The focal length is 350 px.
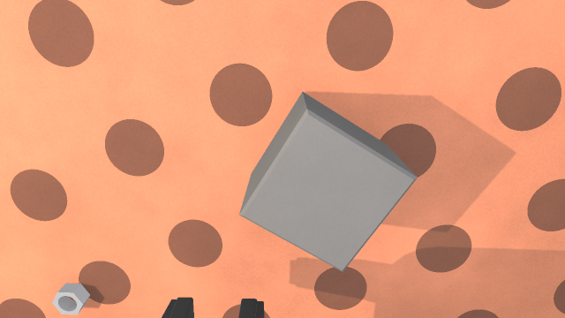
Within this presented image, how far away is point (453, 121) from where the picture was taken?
0.143m

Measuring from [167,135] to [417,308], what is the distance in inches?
5.63

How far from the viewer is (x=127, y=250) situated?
0.165 meters

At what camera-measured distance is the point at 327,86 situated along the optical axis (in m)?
0.139

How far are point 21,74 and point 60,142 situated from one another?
0.098 ft

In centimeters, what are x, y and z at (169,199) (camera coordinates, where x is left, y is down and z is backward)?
(5.0, 1.8, -15.6)

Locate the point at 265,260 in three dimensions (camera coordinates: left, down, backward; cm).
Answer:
(0.8, 4.7, -16.5)

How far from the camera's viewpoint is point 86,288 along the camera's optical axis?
0.172 meters

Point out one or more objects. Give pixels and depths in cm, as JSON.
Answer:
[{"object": "nut", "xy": [69, 304], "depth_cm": 17.2}, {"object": "block", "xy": [324, 184], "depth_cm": 10.9}]

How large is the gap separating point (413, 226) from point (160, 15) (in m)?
0.137

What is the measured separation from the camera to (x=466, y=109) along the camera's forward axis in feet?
0.463

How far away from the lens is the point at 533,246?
0.160 meters

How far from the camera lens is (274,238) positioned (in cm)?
16.1

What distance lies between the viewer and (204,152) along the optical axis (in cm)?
14.9

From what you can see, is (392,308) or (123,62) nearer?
(123,62)

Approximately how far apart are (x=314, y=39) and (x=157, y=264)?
0.124 meters

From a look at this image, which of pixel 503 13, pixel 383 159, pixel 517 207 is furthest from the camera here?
pixel 517 207
